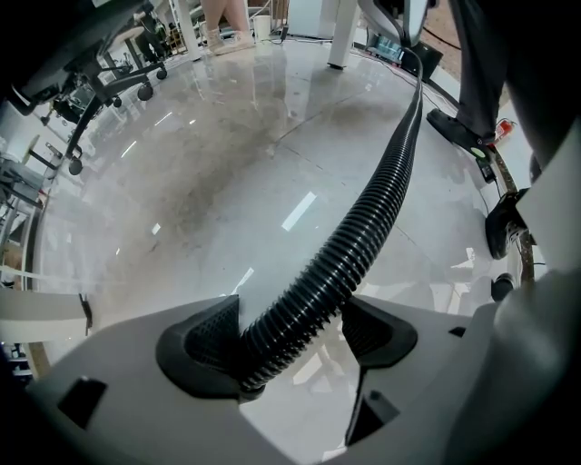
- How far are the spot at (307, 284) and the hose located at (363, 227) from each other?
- 2.3 in
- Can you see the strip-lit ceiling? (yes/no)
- No
